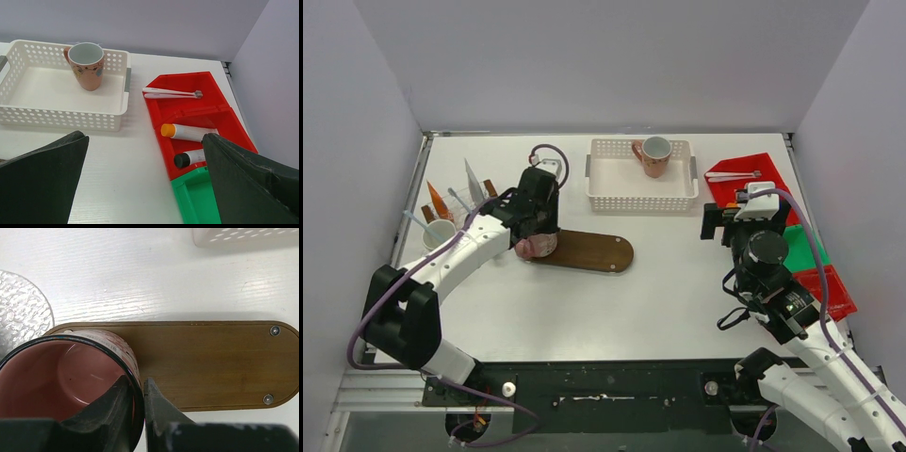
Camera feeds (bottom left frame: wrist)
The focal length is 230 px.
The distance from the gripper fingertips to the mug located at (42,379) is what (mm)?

80

